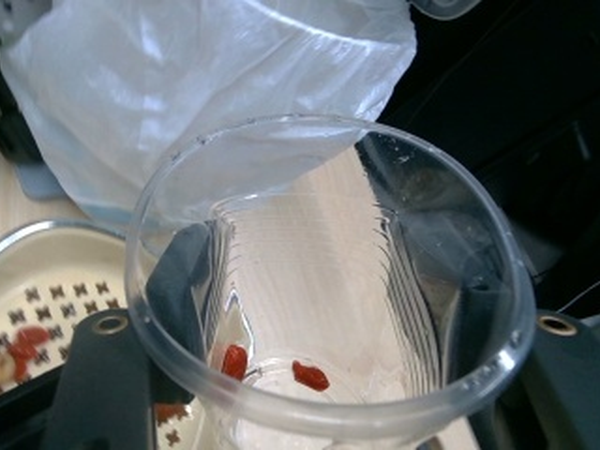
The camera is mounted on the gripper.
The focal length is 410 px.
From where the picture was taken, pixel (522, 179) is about 1736 millimetres away.
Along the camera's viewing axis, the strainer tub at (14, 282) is 184 millimetres out.
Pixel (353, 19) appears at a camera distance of 306 millimetres.
